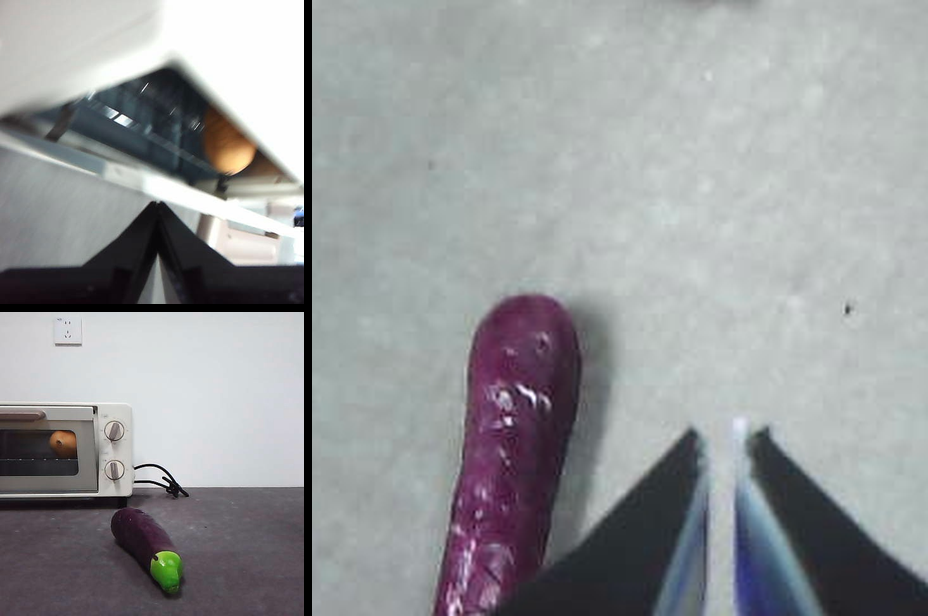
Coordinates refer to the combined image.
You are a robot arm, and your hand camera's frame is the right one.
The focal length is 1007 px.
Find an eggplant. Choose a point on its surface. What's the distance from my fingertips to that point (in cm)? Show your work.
Where the fingertips would meet: pixel (732, 452), depth ~ 13.4 cm
Eggplant: pixel (508, 462), depth ~ 36.1 cm
Ahead = object depth - fingertip depth = 36.1 - 13.4 = 22.7 cm
Right of the fingertips ~ -8.0 cm
Down from the fingertips ~ 4.8 cm
Distance = sqrt(ahead**2 + right**2 + down**2) = sqrt(22.7**2 + (-8.0)**2 + 4.8**2) = 24.5 cm
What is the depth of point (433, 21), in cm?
53.7
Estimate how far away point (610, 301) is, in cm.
43.7
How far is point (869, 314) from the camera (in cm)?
42.1
